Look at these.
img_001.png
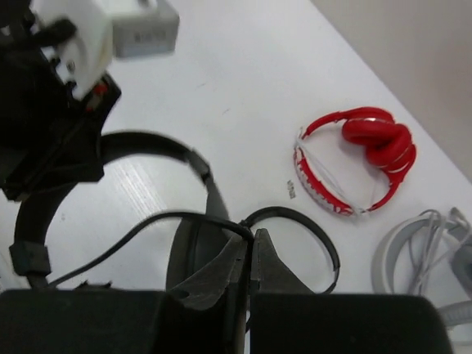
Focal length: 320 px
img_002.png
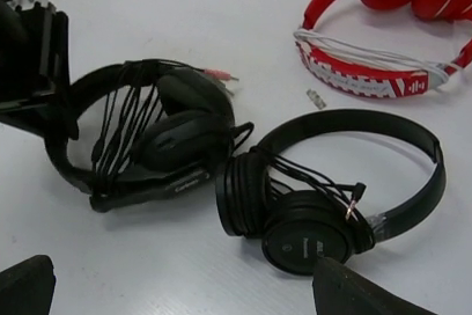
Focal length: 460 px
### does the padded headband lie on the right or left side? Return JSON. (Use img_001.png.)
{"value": "left"}

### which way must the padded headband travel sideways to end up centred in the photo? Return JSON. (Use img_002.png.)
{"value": "left"}

